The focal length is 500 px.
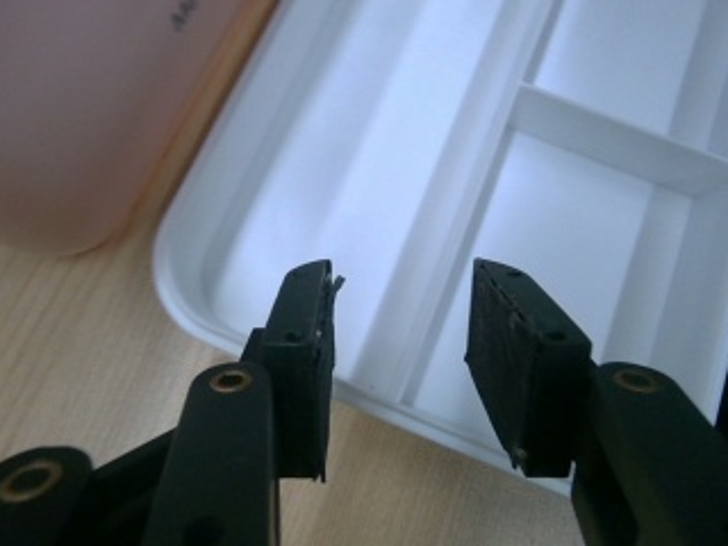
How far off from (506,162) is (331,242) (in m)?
0.069

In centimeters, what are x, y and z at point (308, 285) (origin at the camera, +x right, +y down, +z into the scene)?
(-1.1, 0.2, 9.3)

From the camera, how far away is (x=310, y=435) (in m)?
0.077

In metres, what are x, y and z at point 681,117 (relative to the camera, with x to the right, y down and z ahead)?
(0.118, -0.058, 0.185)

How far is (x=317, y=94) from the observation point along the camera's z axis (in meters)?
0.179

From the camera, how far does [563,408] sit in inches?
2.98

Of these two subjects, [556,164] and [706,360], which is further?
[556,164]

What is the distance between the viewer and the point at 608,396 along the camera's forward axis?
0.219 ft

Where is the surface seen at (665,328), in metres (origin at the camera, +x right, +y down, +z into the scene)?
(0.099, 0.018, 0.165)

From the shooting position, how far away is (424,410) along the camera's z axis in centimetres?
15.4

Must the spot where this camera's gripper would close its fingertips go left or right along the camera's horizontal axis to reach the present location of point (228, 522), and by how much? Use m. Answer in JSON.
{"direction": "left", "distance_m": 0.020}

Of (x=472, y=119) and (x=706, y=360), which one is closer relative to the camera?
(x=706, y=360)

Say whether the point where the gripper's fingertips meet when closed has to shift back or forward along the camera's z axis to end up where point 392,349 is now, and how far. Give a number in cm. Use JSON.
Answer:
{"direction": "forward", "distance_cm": 4.6}

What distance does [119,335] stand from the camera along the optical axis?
157 mm

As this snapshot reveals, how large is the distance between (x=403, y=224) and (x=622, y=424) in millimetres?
115

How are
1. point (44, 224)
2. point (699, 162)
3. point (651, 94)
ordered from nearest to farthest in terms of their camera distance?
1. point (44, 224)
2. point (699, 162)
3. point (651, 94)

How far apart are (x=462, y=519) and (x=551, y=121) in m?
0.133

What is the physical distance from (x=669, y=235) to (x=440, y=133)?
3.44 inches

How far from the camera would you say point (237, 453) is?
0.183ft

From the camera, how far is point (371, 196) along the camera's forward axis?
171mm

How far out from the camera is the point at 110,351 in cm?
15.6

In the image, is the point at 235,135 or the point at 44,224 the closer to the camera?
the point at 44,224

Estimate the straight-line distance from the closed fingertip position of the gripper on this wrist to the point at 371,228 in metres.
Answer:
0.060

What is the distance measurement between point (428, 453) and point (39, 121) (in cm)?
13.9

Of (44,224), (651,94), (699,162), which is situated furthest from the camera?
(651,94)

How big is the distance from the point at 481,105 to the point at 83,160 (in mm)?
132

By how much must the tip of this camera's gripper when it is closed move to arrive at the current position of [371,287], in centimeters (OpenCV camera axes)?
(-0.4, -0.3, 5.0)
